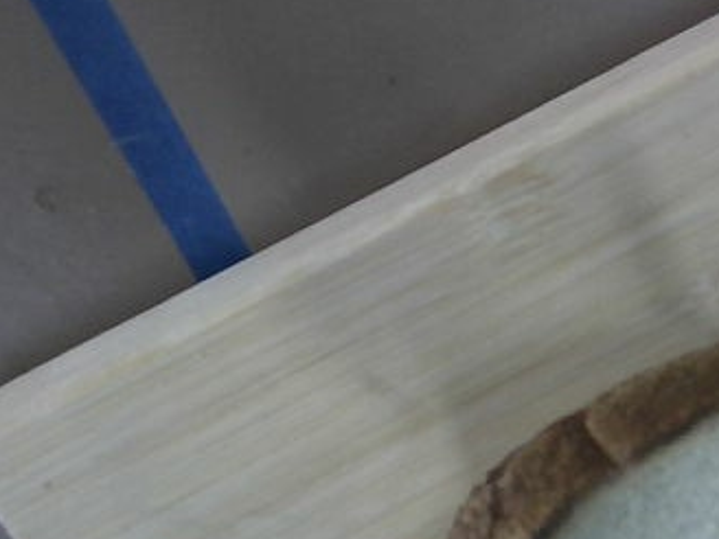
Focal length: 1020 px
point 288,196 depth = 169 mm
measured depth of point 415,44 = 165 mm
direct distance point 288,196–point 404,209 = 21 mm
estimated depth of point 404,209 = 159 mm
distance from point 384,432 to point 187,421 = 32 mm
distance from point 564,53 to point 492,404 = 60 mm
